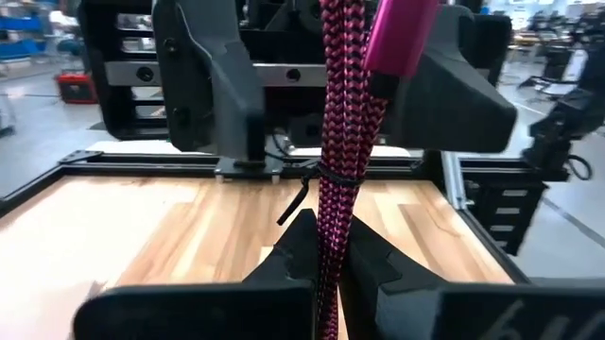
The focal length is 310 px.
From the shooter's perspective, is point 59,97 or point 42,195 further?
point 59,97

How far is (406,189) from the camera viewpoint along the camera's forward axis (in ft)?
1.902

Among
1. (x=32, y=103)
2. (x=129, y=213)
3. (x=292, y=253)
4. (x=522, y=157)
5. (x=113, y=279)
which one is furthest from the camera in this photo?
(x=32, y=103)

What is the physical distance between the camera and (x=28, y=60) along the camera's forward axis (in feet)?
14.885

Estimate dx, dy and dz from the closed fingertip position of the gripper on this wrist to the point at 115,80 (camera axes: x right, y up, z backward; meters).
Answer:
(-0.095, 0.060, -0.027)

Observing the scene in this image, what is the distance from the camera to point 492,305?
1.42 inches

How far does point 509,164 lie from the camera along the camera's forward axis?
0.635 m

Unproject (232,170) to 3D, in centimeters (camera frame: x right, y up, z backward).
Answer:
(-13.8, 0.4, -58.6)

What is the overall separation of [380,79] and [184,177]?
0.595m

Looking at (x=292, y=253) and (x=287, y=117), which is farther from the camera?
(x=287, y=117)

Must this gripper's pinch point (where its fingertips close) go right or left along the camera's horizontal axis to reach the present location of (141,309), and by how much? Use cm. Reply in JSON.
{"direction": "left", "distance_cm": 2.9}

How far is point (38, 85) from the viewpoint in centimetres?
447.1

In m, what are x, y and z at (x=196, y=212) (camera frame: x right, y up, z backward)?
(-0.176, -0.065, -0.497)

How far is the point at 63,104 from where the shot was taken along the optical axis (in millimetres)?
3969

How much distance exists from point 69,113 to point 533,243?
15.321 feet

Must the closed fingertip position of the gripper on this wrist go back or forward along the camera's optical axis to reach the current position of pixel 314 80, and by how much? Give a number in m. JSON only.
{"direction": "forward", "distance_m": 0.019}

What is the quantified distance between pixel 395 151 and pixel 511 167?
0.235 meters

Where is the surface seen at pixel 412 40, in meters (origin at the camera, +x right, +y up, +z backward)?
(0.023, 0.028, -0.064)

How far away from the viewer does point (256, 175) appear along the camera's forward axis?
58.5 cm

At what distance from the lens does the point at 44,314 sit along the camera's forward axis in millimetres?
314

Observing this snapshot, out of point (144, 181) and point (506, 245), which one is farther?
point (506, 245)

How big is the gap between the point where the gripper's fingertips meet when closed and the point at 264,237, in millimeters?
348

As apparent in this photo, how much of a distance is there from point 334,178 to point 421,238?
0.413 meters

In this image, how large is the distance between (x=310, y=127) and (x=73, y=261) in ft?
1.370

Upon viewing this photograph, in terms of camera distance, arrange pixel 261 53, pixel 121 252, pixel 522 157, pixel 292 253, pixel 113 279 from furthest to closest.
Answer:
pixel 522 157, pixel 121 252, pixel 113 279, pixel 261 53, pixel 292 253

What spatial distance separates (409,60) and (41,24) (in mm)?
6372

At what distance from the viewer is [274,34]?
5.09 inches
